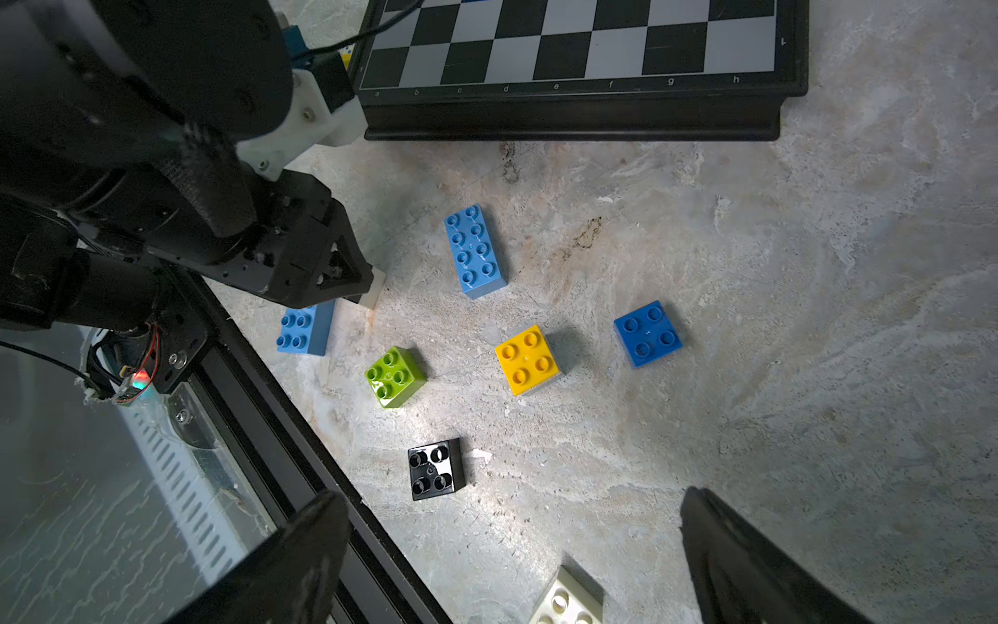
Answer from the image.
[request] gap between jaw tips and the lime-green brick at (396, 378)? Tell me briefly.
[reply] roughly 17.9 cm
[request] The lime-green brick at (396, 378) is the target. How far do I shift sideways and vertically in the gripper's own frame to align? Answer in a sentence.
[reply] Move the gripper 8.3 cm left and 6.8 cm down.
